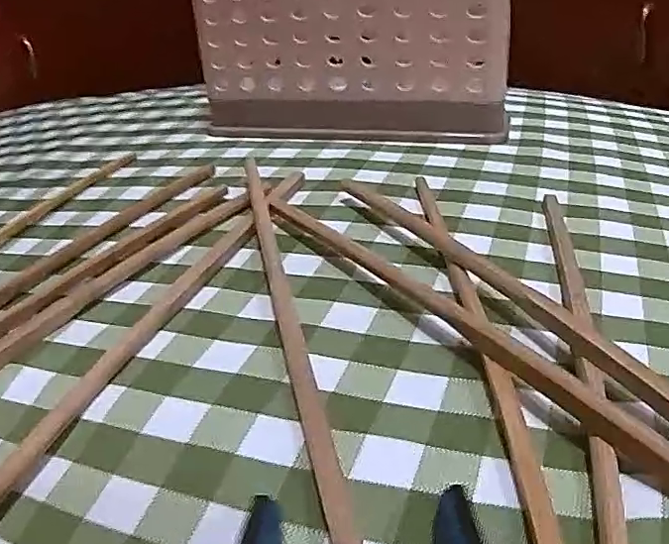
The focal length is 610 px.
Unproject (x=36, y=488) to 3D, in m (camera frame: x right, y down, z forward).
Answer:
(-0.078, 0.053, 0.136)

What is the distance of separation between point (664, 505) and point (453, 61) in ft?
0.830

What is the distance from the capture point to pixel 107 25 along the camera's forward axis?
0.807 metres

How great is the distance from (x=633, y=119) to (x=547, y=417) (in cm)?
30.6

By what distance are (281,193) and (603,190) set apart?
5.86 inches

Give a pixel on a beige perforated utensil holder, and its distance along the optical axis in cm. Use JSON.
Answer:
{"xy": [351, 14], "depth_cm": 30.5}

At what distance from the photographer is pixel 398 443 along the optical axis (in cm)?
14.2

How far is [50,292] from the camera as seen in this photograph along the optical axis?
0.702ft

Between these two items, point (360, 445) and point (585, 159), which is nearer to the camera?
point (360, 445)

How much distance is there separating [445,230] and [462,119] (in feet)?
0.385

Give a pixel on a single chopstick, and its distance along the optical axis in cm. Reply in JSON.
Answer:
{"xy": [311, 390], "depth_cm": 15.2}

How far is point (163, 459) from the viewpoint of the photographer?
0.142 metres

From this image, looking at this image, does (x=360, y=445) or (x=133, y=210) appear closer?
(x=360, y=445)

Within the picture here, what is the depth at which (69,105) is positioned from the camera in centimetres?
52.2

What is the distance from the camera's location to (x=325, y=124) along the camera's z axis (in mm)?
344

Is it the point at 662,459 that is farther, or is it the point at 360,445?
the point at 360,445

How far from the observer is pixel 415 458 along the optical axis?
137 mm

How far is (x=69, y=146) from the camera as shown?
1.314 feet

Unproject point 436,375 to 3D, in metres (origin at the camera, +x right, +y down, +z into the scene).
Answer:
(0.028, 0.028, 0.163)
